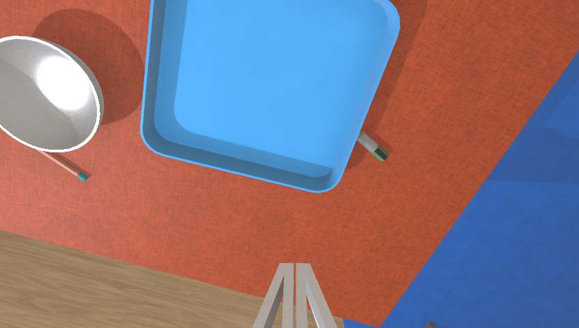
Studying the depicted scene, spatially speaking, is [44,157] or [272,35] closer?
[272,35]

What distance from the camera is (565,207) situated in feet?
5.146

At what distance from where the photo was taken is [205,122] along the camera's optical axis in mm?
439

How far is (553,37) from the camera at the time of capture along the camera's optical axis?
1.297ft

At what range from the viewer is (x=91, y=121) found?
0.423m

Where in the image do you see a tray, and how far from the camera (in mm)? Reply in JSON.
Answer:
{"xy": [264, 84], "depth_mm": 416}

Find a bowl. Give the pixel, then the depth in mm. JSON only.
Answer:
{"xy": [47, 95], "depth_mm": 421}

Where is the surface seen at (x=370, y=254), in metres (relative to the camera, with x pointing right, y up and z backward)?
(0.132, -0.148, -0.543)

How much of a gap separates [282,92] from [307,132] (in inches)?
2.51

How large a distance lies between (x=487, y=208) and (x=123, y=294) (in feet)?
5.104

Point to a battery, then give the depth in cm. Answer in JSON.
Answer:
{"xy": [372, 146], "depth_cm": 44.2}

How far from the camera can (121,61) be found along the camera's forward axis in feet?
1.335

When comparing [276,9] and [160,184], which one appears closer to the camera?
[276,9]

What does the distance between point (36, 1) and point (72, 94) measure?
0.106m

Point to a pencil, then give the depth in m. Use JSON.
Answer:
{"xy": [64, 165], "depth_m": 0.461}

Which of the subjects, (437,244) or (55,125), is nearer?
(55,125)

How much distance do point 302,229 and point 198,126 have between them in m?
0.222

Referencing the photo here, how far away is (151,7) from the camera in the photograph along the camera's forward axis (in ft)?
1.127

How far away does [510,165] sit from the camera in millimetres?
1470

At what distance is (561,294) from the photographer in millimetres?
1822

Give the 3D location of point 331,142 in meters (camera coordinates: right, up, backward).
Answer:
(0.057, 0.029, -0.452)
